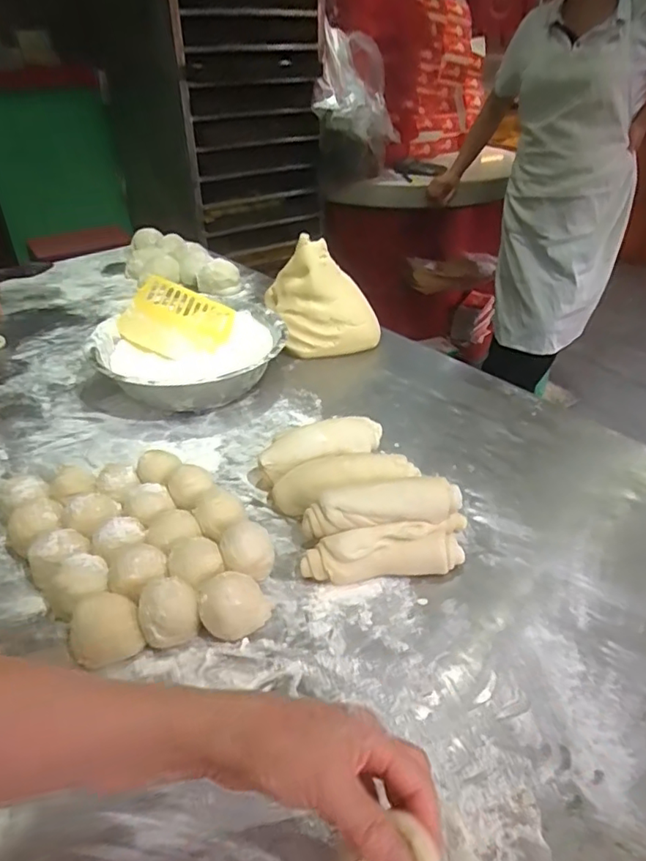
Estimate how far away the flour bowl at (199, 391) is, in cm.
84.5
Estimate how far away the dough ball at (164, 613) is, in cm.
50.2
